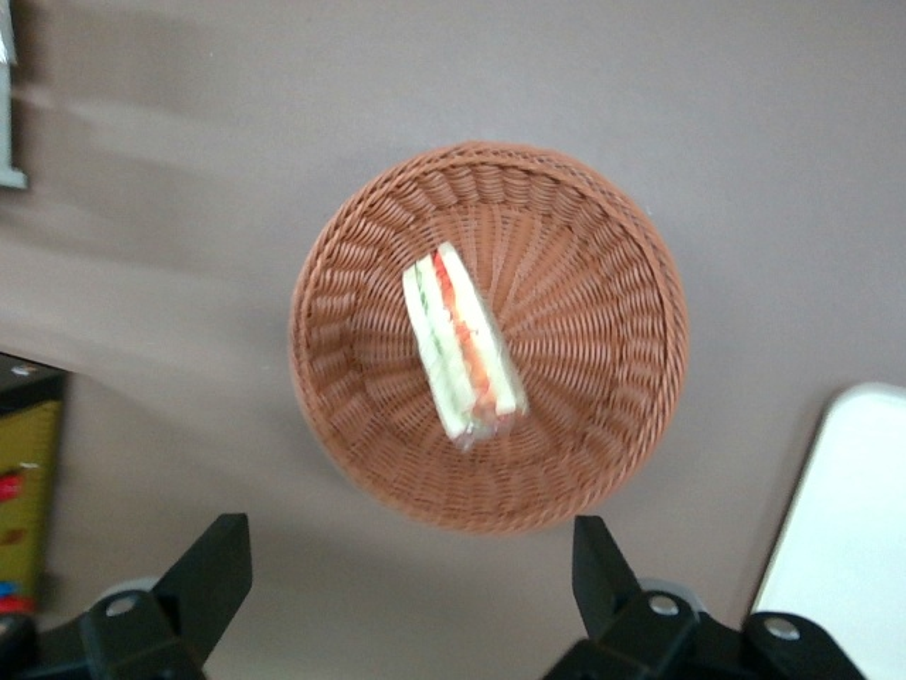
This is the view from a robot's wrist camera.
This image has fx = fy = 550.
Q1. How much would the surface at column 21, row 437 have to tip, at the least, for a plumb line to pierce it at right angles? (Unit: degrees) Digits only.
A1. 89

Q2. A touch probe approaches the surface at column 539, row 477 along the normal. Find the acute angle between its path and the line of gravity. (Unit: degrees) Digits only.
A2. 55

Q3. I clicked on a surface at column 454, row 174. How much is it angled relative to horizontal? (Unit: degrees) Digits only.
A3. 58

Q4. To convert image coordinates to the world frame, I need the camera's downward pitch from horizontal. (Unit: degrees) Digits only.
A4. 80

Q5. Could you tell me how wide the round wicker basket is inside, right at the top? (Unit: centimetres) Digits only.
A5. 27.4

